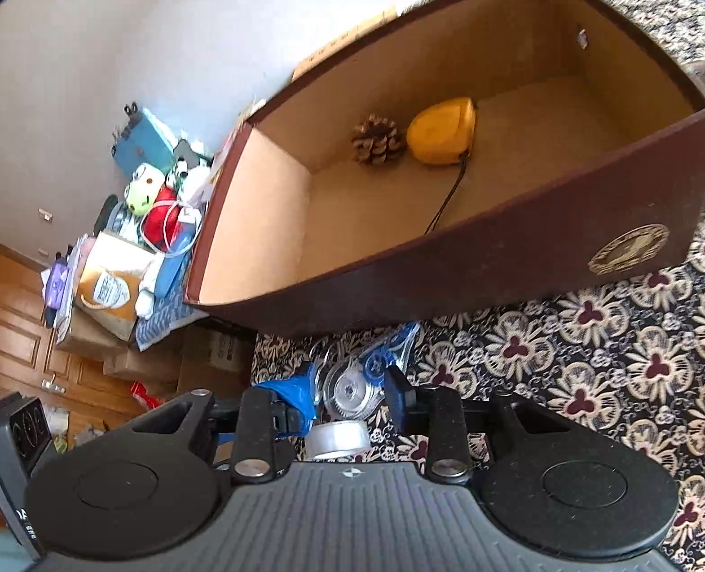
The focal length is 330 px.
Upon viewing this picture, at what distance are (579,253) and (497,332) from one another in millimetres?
83

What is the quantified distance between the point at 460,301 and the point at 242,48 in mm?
672

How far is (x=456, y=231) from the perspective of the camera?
0.099m

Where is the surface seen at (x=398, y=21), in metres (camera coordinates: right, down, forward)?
(0.035, -0.203, 0.195)

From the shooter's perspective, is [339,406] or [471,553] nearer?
[471,553]

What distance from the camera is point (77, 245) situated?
860mm

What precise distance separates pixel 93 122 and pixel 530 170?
1031 millimetres

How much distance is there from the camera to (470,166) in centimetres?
23.3

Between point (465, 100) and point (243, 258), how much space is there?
0.230 m

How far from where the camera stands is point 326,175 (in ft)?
1.140

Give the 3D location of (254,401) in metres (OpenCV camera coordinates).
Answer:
(-0.026, 0.030, 0.082)

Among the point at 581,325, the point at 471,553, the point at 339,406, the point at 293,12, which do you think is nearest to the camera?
the point at 471,553

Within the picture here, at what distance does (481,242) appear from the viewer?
0.106m

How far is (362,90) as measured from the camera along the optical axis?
0.259 m

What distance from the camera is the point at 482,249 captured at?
0.364 ft

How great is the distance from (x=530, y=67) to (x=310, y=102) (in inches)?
7.84

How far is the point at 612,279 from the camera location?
137 mm

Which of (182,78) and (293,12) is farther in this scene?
(182,78)

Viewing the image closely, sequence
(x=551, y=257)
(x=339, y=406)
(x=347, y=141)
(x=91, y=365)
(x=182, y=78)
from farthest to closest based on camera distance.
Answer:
(x=91, y=365) > (x=182, y=78) > (x=347, y=141) > (x=339, y=406) > (x=551, y=257)

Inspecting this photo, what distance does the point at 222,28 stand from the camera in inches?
18.86

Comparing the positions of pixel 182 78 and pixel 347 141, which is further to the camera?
pixel 182 78

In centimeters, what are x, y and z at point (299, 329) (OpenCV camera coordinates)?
(-3.8, 3.1, 23.6)

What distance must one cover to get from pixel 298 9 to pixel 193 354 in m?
1.100
